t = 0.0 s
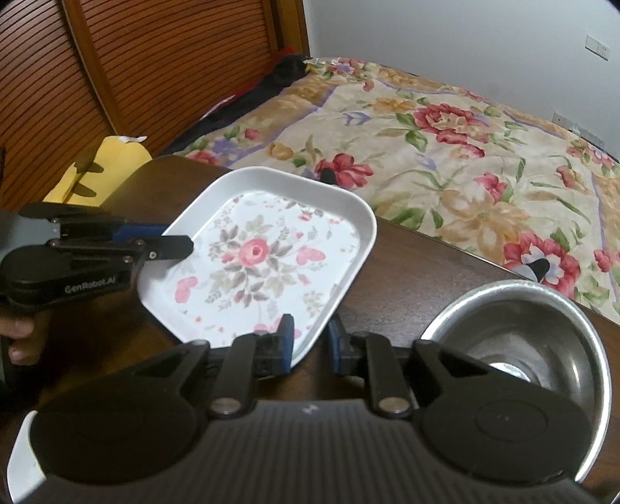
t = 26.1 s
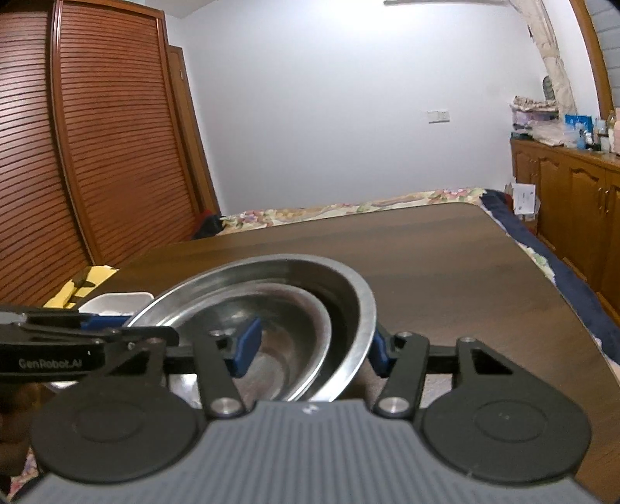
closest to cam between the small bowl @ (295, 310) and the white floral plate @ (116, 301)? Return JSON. {"answer": "small bowl"}
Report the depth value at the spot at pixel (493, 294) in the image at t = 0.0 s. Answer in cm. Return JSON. {"answer_cm": 12.2}
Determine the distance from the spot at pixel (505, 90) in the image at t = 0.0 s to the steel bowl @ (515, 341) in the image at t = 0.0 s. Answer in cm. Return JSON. {"answer_cm": 182.6}
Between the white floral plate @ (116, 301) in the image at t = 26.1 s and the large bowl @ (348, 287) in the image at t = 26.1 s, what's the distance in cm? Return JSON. {"answer_cm": 28.3}
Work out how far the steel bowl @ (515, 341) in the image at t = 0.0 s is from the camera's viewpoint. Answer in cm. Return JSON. {"answer_cm": 11.8}
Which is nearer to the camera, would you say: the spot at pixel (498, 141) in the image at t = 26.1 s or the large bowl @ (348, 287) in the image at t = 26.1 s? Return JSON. {"answer": "large bowl @ (348, 287) in the image at t = 26.1 s"}
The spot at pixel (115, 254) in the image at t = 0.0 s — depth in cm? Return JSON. {"answer_cm": 13.9}
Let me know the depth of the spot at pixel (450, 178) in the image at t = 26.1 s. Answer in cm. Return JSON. {"answer_cm": 193.4}
